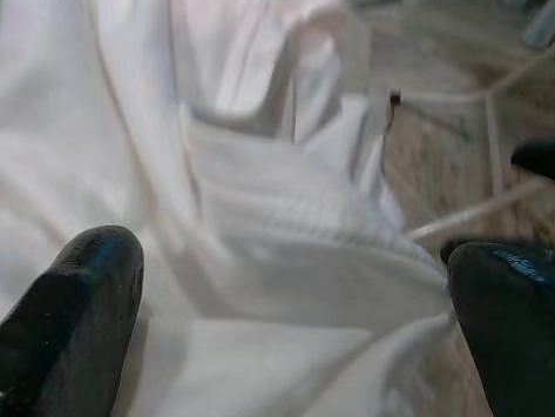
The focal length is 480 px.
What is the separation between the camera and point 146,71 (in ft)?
0.431

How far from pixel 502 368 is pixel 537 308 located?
15mm

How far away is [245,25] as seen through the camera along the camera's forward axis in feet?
0.627

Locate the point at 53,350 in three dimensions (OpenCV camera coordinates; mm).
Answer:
(-29, 18, 60)

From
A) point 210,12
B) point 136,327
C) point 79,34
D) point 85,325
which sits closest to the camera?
point 85,325

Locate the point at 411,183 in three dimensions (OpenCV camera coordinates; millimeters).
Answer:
(299, -55, 1078)

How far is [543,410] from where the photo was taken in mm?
70

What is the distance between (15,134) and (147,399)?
0.248ft

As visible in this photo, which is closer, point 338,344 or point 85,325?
point 85,325

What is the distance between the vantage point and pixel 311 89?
21.6 cm

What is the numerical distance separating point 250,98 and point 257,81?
1.1 centimetres

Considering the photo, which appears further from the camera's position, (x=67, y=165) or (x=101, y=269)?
(x=67, y=165)

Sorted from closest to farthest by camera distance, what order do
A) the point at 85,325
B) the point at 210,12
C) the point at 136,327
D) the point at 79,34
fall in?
1. the point at 85,325
2. the point at 136,327
3. the point at 79,34
4. the point at 210,12

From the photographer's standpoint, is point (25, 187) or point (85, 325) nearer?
point (85, 325)

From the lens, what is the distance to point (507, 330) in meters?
0.080

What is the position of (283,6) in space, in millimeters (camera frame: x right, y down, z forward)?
(2, -89, 213)

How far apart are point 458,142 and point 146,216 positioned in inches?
46.32

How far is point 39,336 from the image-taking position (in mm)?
61

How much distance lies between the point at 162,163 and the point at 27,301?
5.9cm

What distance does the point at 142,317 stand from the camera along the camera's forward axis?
3.84 inches

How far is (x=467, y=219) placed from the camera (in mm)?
926

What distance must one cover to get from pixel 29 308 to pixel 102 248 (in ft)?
0.070

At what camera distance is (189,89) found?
14.8cm
